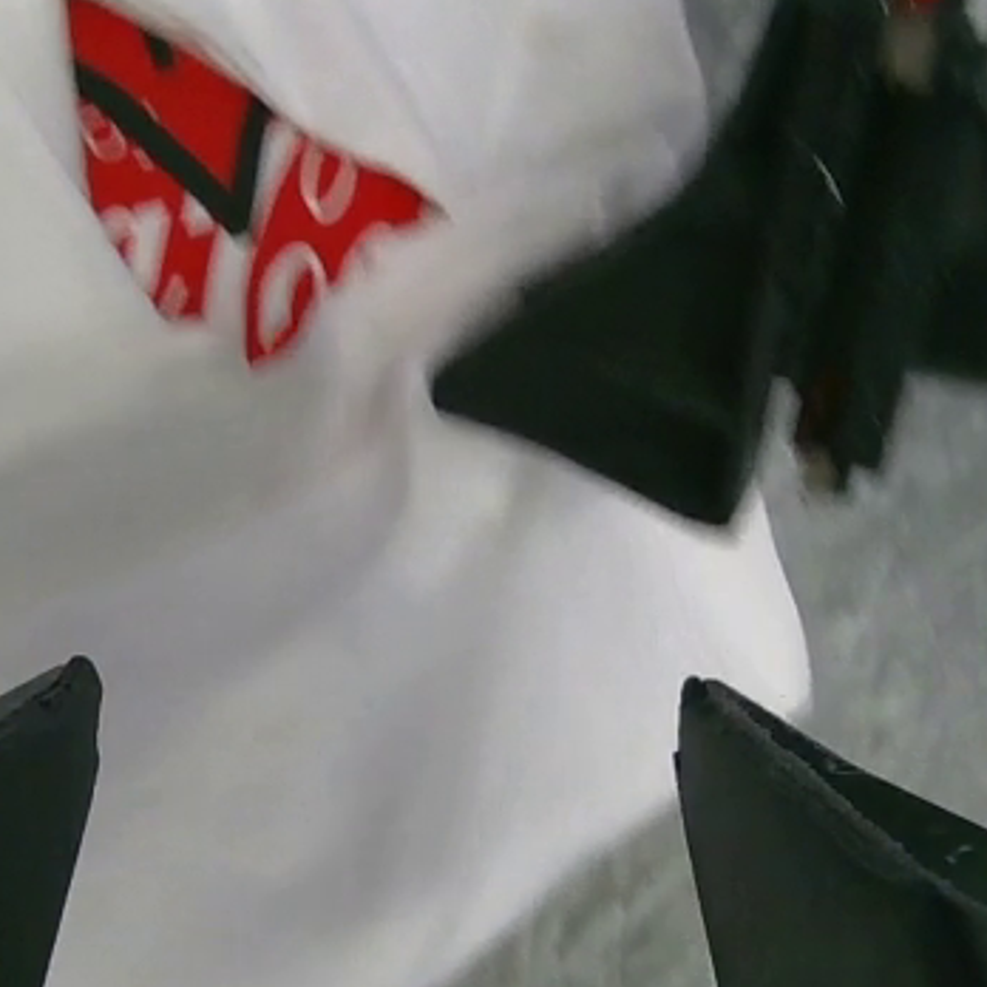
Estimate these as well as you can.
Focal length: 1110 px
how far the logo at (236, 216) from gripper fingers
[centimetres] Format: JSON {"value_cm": 15.8}
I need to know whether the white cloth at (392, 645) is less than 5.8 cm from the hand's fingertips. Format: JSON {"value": false}
